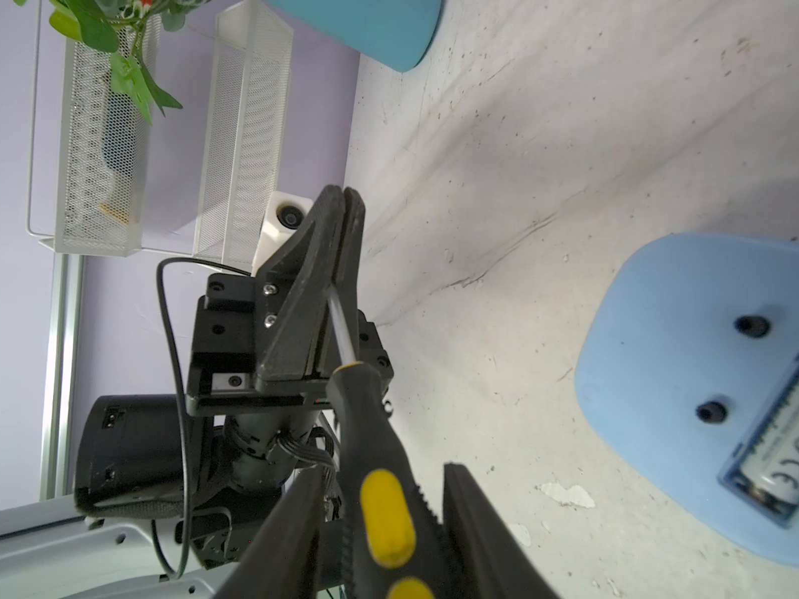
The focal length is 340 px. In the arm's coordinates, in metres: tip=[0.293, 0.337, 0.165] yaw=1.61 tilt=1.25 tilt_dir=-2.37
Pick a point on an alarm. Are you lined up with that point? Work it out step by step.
Alarm: at (673, 373)
Going straight down, the gripper lands at: (614, 463)
Offset right in the picture ≈ 0.028 m
Offset up in the picture ≈ 0.032 m
Picture right, in the arm's axes = (cos(yaw), sin(yaw)) = (cos(1.61), sin(1.61)) = (-0.039, 0.999)
Picture up, in the arm's axes = (-sin(yaw), cos(yaw)) = (-0.999, -0.039)
Move = offset right * picture right + offset up * picture up = 0.028 * (-0.039, 0.999) + 0.032 * (-0.999, -0.039) = (-0.033, 0.027) m
Target = tip + move = (0.293, 0.337) + (-0.033, 0.027) = (0.260, 0.364) m
Length of the move = sqrt((-0.033)^2 + 0.027^2) = 0.043 m
Lined up (within 0.02 m)? 0.043 >= 0.02, so no
